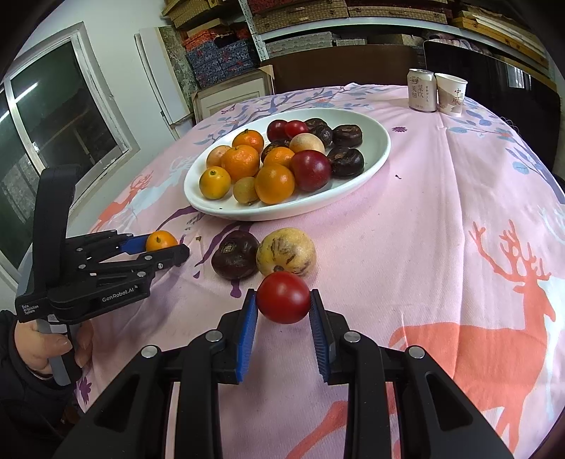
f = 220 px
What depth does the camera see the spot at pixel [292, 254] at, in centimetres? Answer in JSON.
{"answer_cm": 13.6}
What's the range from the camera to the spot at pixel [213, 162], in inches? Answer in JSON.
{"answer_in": 9.9}
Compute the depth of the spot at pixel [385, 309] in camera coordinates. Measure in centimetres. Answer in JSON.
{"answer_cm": 12.3}
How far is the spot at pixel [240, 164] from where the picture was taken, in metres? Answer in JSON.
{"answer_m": 0.232}
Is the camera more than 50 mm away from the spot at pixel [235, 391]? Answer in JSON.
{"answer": true}
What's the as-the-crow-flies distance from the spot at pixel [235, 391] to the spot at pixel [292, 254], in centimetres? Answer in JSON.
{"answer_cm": 9.6}
